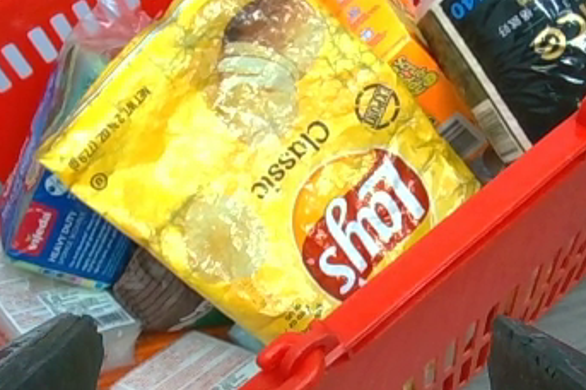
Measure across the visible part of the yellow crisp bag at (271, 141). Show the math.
Physical size ≈ 15.4 cm
Edge pixels: (151, 249), (371, 53)
Apparent size = √((371 − 151)² + (249 − 53)²) = 295 px
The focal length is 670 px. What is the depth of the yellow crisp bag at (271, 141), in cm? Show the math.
Distance = focal length × physical size ÷ apparent size = 670 × 15.4 ÷ 295 = 35.0 cm
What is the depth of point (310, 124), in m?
0.362
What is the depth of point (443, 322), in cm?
29.8
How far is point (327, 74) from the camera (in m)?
0.358
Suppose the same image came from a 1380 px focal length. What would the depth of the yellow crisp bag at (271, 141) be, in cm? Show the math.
Distance = focal length × physical size ÷ apparent size = 1380 × 15.4 ÷ 295 = 72.0 cm
